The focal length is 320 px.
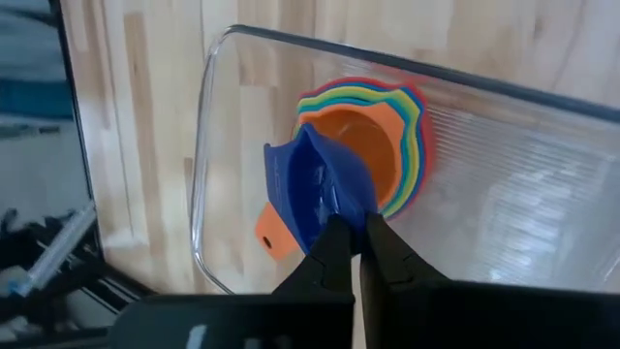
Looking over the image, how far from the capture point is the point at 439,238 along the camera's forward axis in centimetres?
22.2

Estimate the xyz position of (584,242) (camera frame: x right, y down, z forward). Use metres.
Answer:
(0.157, 0.038, 0.178)

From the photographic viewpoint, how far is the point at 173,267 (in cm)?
41.1

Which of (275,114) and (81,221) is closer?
(275,114)

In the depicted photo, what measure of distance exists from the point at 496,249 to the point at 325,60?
0.586 ft

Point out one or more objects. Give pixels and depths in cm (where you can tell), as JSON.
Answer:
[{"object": "dark blue cup", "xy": [310, 184], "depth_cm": 13.0}, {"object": "orange cup", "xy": [372, 154]}]

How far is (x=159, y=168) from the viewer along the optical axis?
0.38 metres

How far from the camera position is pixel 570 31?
0.16m

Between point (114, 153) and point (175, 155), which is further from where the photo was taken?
point (114, 153)

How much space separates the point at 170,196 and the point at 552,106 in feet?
1.23

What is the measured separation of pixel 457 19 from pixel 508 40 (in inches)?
1.22

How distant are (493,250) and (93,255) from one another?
22.71 inches

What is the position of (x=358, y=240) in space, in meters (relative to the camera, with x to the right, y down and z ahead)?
(0.012, 0.017, 0.083)

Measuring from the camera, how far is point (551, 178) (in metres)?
0.18

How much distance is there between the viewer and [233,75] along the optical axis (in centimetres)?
28.4

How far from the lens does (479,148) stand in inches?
7.71

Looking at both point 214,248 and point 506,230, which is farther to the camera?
point 214,248

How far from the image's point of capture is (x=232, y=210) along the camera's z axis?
32.7 cm
